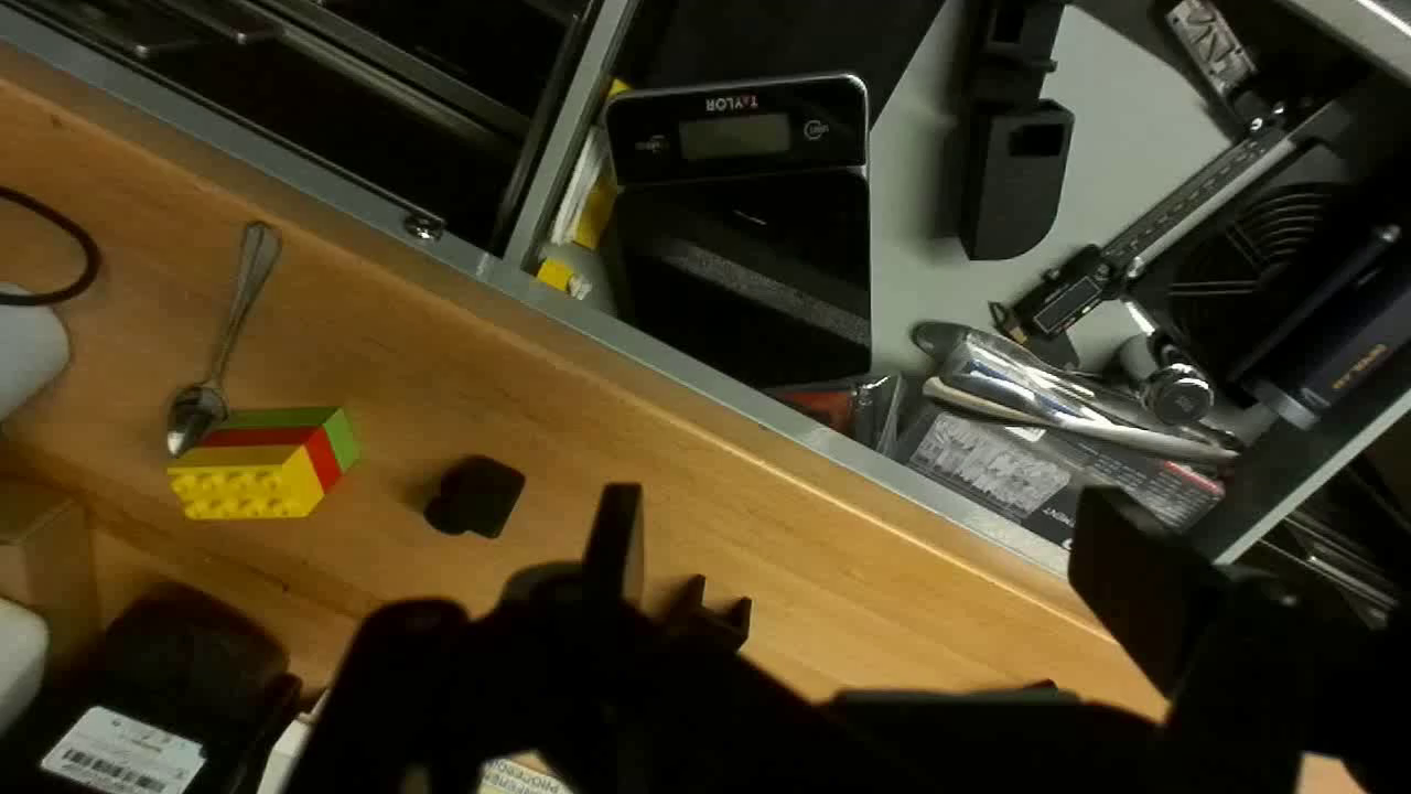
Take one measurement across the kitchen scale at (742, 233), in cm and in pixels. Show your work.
True size ~ 15.5 cm
Edge pixels: (612, 232), (868, 229)
Size in the image = sqrt((868 - 612)**2 + (232 - 229)**2) = 256 px
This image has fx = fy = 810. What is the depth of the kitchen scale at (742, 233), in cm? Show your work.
Depth = focal length * true size / size in the image = 810 * 15.5 / 256 = 49.0 cm
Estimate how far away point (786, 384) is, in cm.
54.3
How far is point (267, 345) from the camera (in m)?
0.423
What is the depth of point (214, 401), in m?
0.435
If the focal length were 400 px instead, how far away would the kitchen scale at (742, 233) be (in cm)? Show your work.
Depth = focal length * true size / size in the image = 400 * 15.5 / 256 = 24.2 cm
